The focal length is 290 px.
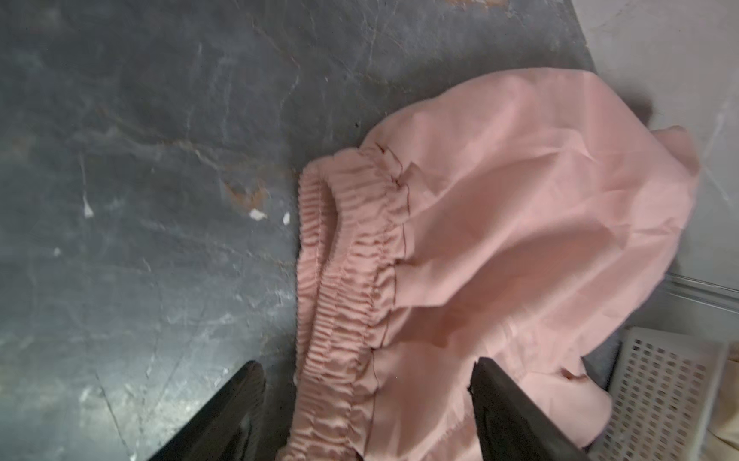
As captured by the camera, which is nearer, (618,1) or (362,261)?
(362,261)

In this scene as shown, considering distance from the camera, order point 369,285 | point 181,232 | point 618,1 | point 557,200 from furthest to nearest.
point 618,1 > point 557,200 > point 369,285 > point 181,232

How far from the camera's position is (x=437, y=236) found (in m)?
0.155

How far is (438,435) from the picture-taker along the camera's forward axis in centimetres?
14.7

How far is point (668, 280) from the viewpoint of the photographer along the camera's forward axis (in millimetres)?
597

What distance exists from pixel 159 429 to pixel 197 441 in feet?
0.332

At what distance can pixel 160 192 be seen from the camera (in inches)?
4.50

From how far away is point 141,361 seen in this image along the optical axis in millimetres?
123

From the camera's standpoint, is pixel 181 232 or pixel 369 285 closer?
pixel 181 232

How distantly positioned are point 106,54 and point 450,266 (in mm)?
162

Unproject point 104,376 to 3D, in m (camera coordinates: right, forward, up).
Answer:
(-0.105, 0.117, -0.054)

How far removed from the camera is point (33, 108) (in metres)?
0.092

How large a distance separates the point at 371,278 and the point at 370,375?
46 mm

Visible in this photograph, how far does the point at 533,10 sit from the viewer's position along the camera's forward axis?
214mm

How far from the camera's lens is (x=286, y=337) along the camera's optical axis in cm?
15.6

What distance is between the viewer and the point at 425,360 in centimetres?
15.3

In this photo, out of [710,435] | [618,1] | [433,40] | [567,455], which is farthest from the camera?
[710,435]

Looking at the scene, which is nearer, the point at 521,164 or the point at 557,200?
the point at 521,164

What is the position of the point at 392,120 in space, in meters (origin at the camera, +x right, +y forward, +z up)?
(0.012, 0.148, 0.054)

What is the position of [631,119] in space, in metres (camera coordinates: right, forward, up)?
(0.203, 0.220, 0.081)

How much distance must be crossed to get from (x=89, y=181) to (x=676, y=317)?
3.163 feet

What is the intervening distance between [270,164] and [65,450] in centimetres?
13.2

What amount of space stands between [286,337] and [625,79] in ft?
1.320
